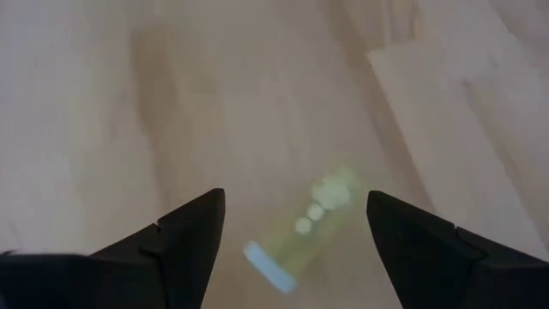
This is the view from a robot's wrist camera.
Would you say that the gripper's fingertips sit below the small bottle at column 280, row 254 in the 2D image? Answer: No.
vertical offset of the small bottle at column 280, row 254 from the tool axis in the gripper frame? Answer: It's 0.038 meters down in the gripper's frame.
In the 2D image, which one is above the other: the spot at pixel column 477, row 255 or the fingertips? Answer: The fingertips appear above the spot at pixel column 477, row 255 in the 2D image.
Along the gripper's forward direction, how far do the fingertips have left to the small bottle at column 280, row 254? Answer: Roughly 0.018 meters ahead of the tips.
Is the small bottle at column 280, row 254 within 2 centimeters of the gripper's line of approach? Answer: no
